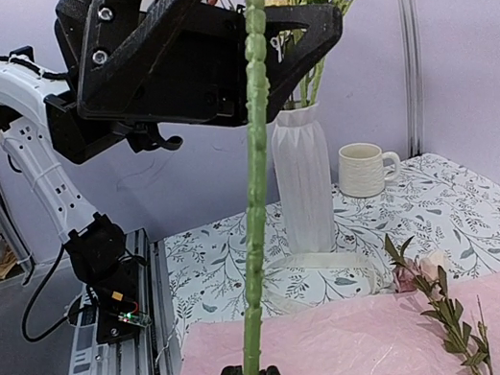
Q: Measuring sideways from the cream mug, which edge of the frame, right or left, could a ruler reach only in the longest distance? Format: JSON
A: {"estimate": "left"}
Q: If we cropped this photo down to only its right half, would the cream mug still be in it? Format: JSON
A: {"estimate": "yes"}
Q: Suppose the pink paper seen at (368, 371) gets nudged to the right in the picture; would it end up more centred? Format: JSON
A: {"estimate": "no"}
